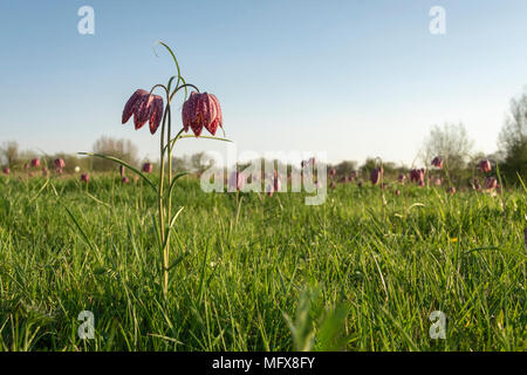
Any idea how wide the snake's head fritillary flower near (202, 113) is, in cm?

Roughly 3.7 centimetres.

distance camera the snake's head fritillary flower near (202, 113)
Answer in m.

0.457 metres, roughly.

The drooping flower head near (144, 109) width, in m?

Best guess: 0.034 metres.

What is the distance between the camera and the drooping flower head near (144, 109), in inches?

Roughly 18.2 inches from the viewpoint.

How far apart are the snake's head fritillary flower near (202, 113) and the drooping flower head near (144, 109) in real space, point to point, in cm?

That's roughly 5.2 centimetres.

